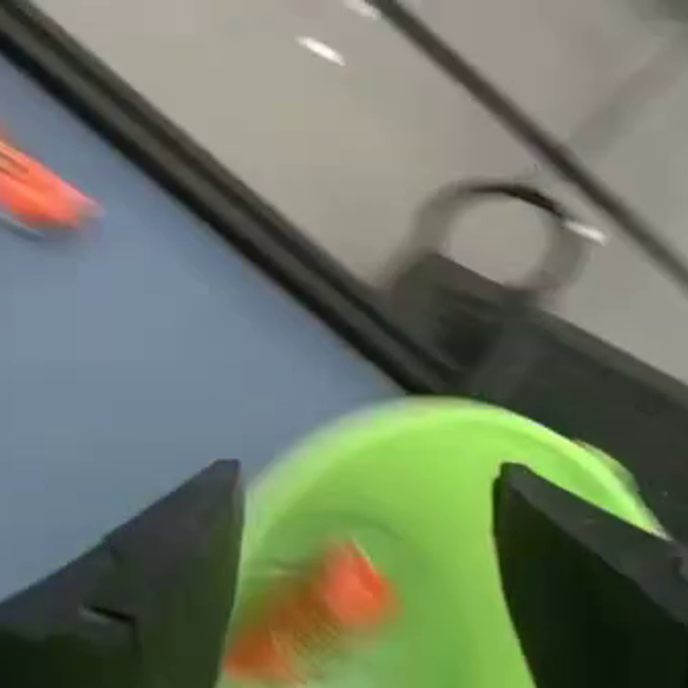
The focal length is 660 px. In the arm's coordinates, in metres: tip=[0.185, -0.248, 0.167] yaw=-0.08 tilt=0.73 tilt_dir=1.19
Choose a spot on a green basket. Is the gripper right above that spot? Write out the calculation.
Green basket: at (381, 484)
Where the gripper would land: (228, 552)
Gap right in the image ≈ 0.041 m
Gap up in the image ≈ 0.018 m
Image right, in the arm's axes = (cos(yaw), sin(yaw)) = (cos(-0.08), sin(-0.08)) = (0.997, -0.080)
Image up, in the arm's axes = (-sin(yaw), cos(yaw)) = (0.080, 0.997)
Move = gap right · image right + gap up · image up = 0.041 · (0.997, -0.080) + 0.018 · (0.080, 0.997) = (0.042, 0.015) m
New position = tip + move = (0.185, -0.248) + (0.042, 0.015) = (0.227, -0.233) m
Length of the move = √(0.042² + 0.015²) = 0.045 m
Lined up (within 0.02 m)? 0.045 ≥ 0.02, so no
